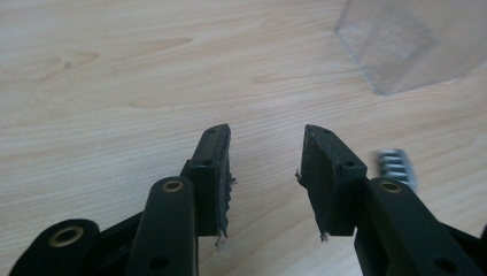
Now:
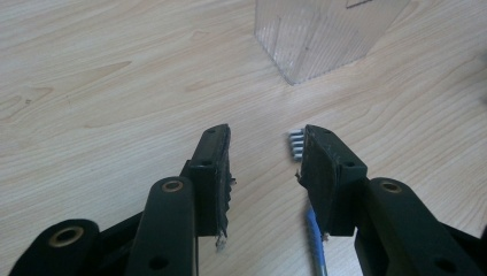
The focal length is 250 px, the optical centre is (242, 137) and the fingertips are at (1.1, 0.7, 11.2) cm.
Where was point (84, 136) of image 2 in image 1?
[127, 115]
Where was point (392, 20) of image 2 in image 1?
out of view
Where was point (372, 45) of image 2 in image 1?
[475, 65]
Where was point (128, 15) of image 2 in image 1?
out of view
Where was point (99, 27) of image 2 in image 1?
out of view
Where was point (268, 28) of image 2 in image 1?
[355, 28]
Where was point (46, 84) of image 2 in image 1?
[91, 49]
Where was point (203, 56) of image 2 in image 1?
[276, 47]
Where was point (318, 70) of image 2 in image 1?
[412, 83]
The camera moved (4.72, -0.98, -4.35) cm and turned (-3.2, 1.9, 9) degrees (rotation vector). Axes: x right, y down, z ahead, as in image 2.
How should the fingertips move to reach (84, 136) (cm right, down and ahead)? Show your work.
Match in image 1: (127, 115)
Lens distortion: small
With the camera's turn undone = (127, 115) rotated by (3.2, -1.9, -9) degrees = (113, 120)
Disparity in x = 113 - 84 = 29 px
Pixels from centre = 113 - 242 = -129 px
Depth = (focal length * move right - pixels from centre * move ahead) / disparity = (250 * 4.72 - (-129) * (-4.35)) / 29 = (1180 - 561.15) / 29 = 618.85 / 29 = 21.3 cm
Right of the camera = (x - centre x) * depth / focal length = (84 - 242) * 21.3 / 250 = -13.5 cm
Down from the camera = (y - centre y) * depth / focal length = (136 - 137) * 21.3 / 250 = -0.1 cm
Offset = (right, down, depth) - fingertips = (-13.5, -0.1, 21.3) - (1.1, 0.7, 11.2) = (-14.6, -0.8, 10.1) cm
Between the fingers? no
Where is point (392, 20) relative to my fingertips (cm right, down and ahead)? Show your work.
Match in image 1: out of view, so can't triangulate
Estimated depth ≈ 21.7 cm
Right of the camera ≈ 13.2 cm
Down from the camera ≈ -10.3 cm
Offset = (right, down, depth) - fingertips = (13.2, -10.3, 21.7) - (1.1, 0.7, 11.2) = (12.1, -11.0, 10.5) cm
Between the fingers? no
